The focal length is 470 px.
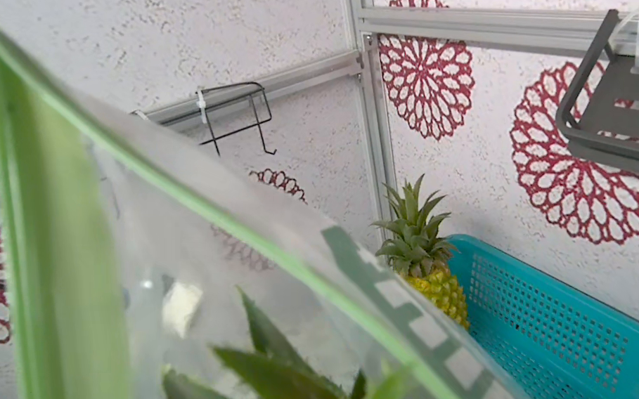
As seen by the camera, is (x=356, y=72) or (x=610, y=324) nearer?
(x=610, y=324)

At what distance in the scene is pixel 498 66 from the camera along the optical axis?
0.59 meters

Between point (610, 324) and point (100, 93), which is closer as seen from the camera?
point (610, 324)

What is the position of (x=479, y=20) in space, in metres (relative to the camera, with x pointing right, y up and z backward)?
(0.191, 0.196, -0.547)

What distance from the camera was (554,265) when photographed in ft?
2.02

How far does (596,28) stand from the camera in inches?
16.82

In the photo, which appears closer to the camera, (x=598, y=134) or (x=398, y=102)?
(x=598, y=134)

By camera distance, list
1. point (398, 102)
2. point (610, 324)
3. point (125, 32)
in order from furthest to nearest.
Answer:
point (398, 102) → point (125, 32) → point (610, 324)

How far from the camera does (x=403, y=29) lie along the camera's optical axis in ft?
2.22

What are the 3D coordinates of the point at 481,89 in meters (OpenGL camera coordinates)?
(0.223, 0.138, -0.625)

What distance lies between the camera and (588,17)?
1.443ft

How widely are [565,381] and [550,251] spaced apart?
0.16 metres

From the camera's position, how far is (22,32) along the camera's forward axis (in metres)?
0.58

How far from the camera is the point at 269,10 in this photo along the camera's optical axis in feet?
2.34

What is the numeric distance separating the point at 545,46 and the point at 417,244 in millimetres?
255

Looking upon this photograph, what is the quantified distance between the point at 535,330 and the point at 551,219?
0.15 meters

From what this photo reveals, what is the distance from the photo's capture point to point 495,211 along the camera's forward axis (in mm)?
681

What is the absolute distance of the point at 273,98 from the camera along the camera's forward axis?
28.73 inches

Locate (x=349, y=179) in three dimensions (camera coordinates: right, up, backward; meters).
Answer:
(0.060, 0.033, -0.870)

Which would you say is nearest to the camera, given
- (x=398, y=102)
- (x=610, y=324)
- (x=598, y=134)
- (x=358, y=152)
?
(x=598, y=134)

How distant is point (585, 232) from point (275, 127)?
0.47m

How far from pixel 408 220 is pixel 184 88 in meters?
0.35

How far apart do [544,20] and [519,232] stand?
0.941ft
